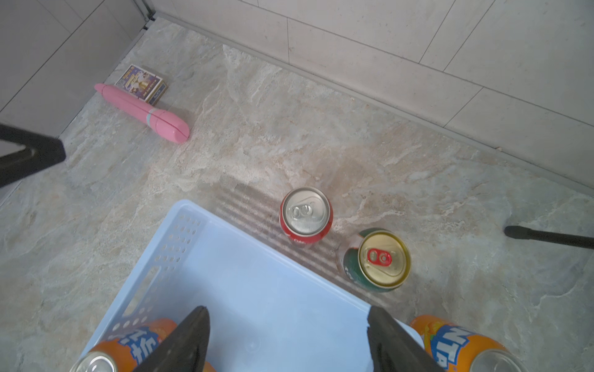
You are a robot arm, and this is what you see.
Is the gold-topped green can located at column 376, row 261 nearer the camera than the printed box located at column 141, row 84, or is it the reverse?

The gold-topped green can is closer to the camera.

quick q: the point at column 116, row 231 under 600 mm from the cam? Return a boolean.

true

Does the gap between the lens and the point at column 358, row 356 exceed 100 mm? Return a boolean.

true

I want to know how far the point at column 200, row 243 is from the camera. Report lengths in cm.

Approximately 35.4 cm.

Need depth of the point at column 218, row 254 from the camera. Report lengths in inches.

Estimated at 13.6 in.

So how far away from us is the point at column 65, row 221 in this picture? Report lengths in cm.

Estimated at 39.1 cm.

